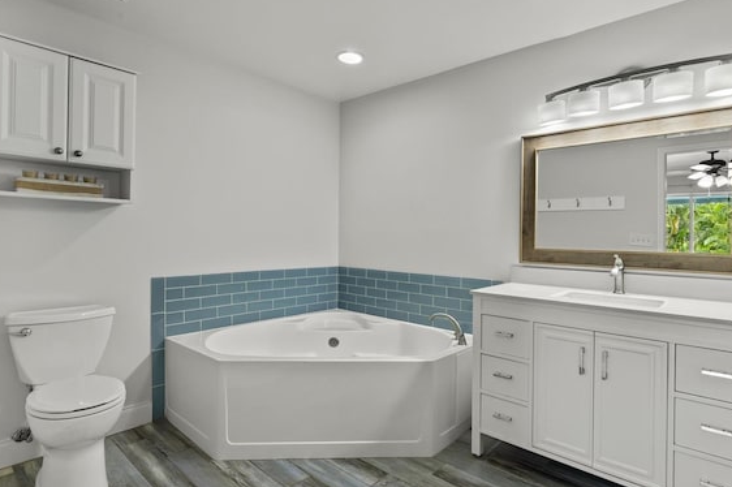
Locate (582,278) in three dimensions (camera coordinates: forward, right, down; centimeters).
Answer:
(265, 127, 20)

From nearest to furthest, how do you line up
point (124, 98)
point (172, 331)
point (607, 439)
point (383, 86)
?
point (607, 439) → point (124, 98) → point (172, 331) → point (383, 86)

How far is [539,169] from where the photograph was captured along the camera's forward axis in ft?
9.35

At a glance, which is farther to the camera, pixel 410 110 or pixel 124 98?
pixel 410 110

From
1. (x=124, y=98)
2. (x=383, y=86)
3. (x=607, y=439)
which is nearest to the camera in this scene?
(x=607, y=439)

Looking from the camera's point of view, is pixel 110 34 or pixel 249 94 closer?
pixel 110 34

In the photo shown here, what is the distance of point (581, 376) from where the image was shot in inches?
84.0

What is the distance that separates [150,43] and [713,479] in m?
3.64

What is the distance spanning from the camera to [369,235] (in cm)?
388

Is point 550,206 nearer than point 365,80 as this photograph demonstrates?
Yes

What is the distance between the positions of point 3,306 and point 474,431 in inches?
99.7

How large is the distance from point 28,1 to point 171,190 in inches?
46.8

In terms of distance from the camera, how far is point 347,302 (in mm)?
4043

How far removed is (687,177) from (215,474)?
2851mm

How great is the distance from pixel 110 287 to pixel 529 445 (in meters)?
2.49

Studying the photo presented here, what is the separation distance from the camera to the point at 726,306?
204 centimetres

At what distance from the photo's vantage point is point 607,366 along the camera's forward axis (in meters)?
2.06

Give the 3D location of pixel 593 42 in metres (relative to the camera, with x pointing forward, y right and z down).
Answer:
(2.61, 1.32, -1.17)

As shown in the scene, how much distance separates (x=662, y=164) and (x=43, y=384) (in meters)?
3.38

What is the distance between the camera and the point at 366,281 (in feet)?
12.7

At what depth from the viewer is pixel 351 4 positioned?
239 cm

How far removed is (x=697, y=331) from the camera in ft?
6.03

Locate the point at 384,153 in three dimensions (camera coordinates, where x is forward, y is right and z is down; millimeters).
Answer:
(3729, 157, -740)
